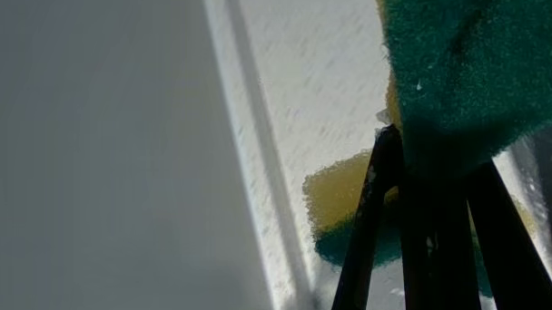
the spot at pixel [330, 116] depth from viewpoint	42.5 centimeters
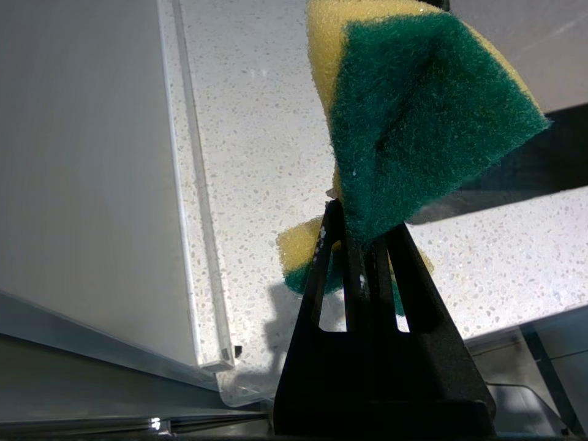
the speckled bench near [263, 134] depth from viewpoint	38.2 centimeters
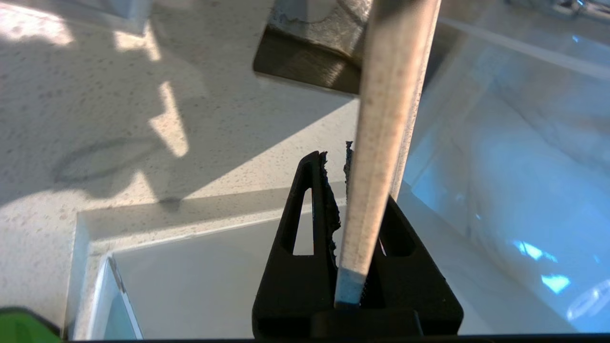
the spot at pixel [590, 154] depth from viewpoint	50.6 centimeters
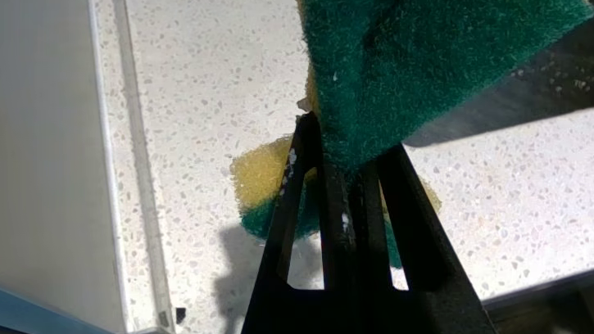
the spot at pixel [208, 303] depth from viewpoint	29.8 centimeters
